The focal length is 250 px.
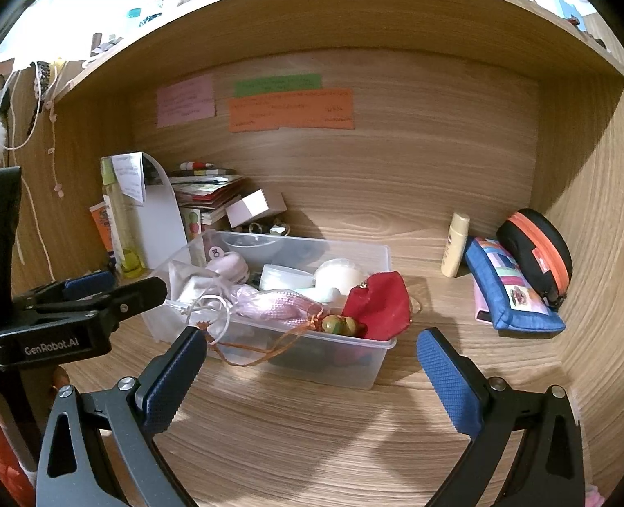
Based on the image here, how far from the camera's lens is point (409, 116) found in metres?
0.312

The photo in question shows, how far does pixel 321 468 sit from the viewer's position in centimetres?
14.0

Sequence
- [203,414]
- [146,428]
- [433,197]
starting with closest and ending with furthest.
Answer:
[146,428] < [203,414] < [433,197]

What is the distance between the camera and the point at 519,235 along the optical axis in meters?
0.253

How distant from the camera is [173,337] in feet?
0.780

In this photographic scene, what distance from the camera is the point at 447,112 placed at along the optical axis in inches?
11.45

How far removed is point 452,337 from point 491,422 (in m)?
0.246

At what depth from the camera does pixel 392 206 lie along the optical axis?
0.383m

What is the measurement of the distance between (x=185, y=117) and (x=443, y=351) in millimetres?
510

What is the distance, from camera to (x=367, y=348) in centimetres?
17.4

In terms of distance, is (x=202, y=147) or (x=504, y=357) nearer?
(x=504, y=357)

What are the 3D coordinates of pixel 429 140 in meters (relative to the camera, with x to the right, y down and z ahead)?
(0.174, -0.169, 0.320)

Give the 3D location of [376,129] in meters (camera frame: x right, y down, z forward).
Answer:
(0.096, -0.184, 0.334)

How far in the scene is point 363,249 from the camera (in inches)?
11.89

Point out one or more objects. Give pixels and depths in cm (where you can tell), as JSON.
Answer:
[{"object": "cream tube", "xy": [456, 245], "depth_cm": 33.0}, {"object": "blue pouch", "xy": [515, 295], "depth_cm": 21.8}, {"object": "clear plastic bin", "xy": [355, 368]}, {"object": "red pouch", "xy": [380, 305], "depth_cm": 19.2}, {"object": "pink mesh pouch", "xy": [282, 305]}]

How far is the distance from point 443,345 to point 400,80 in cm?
36.2

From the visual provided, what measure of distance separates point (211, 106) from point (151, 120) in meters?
0.160

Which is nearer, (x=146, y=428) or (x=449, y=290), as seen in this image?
(x=146, y=428)
